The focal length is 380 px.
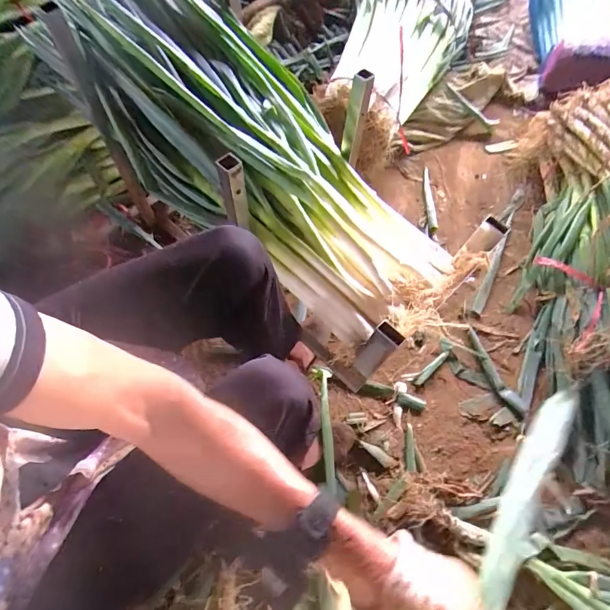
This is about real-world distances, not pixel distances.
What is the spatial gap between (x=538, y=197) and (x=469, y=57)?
0.59 metres

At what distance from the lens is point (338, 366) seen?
2.110 feet

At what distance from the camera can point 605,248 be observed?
2.665 ft

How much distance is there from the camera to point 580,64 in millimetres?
1107

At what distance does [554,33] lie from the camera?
1.19 meters

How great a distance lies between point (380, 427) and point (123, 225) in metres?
0.77

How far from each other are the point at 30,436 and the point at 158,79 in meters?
0.58

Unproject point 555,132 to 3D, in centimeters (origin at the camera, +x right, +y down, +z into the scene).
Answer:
(61.8, -41.6, 95.7)

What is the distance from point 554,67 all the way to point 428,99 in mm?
376

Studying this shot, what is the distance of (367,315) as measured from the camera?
0.63m

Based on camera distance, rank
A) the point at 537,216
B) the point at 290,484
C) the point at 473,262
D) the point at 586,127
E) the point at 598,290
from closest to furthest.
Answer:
the point at 290,484, the point at 473,262, the point at 598,290, the point at 586,127, the point at 537,216

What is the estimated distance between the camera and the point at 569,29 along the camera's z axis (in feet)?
3.87

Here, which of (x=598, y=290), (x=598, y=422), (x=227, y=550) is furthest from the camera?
(x=598, y=290)

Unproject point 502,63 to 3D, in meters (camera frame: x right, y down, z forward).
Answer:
(0.620, -0.743, 1.235)

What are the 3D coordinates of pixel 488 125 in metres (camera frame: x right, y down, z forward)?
(0.547, -0.525, 1.162)

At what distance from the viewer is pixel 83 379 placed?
0.25m

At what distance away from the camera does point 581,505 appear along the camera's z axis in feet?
2.28

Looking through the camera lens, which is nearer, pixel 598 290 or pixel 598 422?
pixel 598 422

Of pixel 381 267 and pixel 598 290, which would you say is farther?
pixel 598 290

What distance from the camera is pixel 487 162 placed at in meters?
1.11

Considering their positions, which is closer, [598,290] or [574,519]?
[574,519]

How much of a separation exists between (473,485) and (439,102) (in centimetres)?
101.0

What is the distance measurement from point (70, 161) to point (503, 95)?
1218 mm
